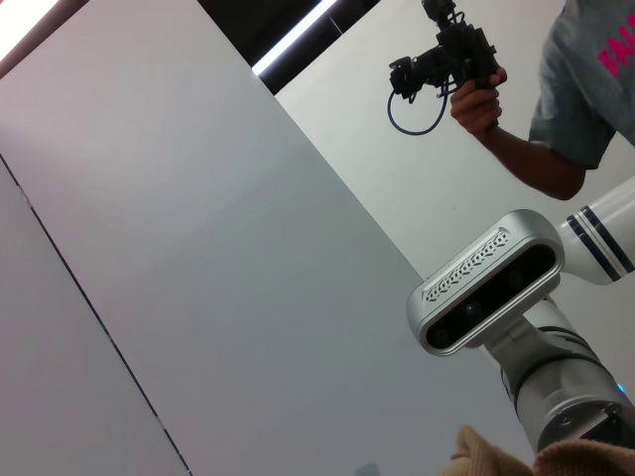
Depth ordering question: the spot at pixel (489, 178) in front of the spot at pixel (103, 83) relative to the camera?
no
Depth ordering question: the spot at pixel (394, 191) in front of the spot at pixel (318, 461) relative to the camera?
no
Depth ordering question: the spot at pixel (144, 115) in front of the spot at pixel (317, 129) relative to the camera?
yes
